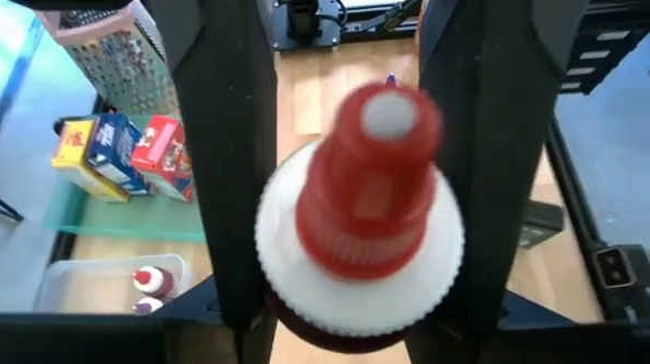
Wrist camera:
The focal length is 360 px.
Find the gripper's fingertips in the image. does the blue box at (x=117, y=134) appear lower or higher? Higher.
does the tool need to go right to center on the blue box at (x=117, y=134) No.
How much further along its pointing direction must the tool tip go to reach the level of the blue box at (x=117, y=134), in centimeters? 36.4 centimeters.
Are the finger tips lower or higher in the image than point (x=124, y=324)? Higher.
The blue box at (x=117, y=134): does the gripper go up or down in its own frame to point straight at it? Down.
